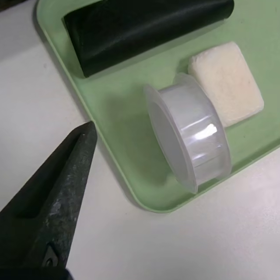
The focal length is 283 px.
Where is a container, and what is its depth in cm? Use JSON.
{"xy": [188, 131], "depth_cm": 21.4}
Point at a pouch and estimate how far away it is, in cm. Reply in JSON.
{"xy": [144, 24], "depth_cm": 28.0}
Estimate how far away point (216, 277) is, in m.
0.309
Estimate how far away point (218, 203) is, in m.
0.316
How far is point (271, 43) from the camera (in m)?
0.341
